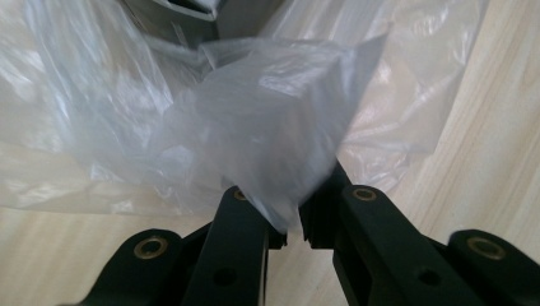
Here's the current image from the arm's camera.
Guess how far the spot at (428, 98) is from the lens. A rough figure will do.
about 0.12m

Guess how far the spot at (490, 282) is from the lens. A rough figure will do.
about 0.05m

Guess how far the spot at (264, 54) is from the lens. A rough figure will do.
about 0.11m

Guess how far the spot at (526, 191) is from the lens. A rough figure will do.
about 0.12m

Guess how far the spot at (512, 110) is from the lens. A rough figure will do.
about 0.13m

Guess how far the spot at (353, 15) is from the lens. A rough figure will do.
about 0.11m

